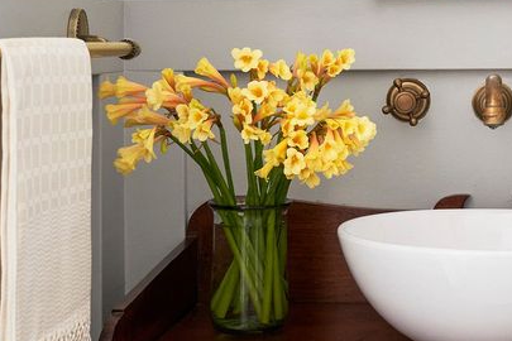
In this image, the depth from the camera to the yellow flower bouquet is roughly 2.6m.
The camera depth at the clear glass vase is 2.7m.
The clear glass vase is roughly 0.1m across.
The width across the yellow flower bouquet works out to 0.4m.
